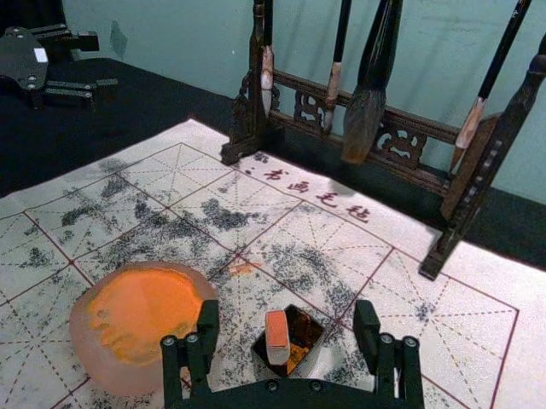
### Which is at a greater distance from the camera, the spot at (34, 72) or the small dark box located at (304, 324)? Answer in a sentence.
Seen from the camera, of the spot at (34, 72) and the small dark box located at (304, 324) the further one is the spot at (34, 72).

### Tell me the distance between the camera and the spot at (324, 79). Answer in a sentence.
Along the camera's viewing axis, the spot at (324, 79) is 0.453 m out.

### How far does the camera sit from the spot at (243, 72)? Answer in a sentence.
Relative to the camera, the spot at (243, 72) sits at a depth of 0.534 m.

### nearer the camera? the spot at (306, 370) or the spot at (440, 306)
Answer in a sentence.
Of the two, the spot at (306, 370) and the spot at (440, 306), the one nearest the camera is the spot at (306, 370).

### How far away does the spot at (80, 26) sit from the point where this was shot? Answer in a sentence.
From the lens, the spot at (80, 26) is about 0.775 m away.

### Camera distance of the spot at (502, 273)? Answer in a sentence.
The spot at (502, 273) sits 0.282 m from the camera.

